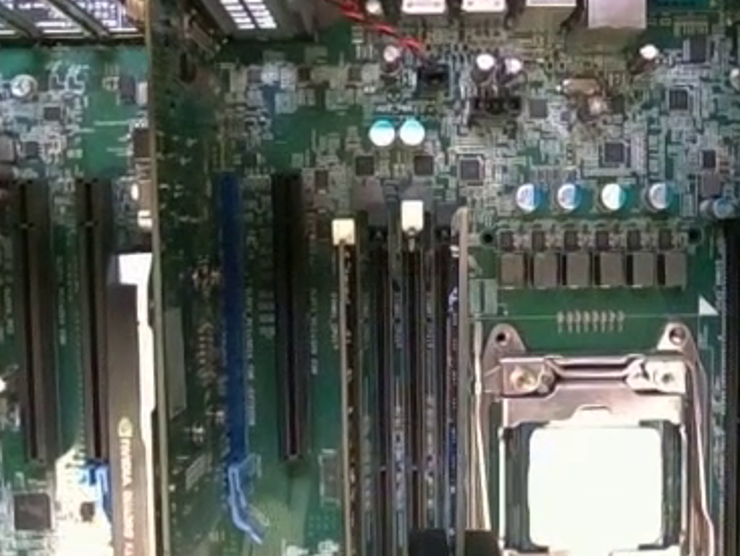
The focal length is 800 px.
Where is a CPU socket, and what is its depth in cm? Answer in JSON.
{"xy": [599, 468], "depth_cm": 25.3}
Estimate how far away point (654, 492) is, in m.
0.254
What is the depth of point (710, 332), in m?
0.257
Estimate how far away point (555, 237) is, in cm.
25.5
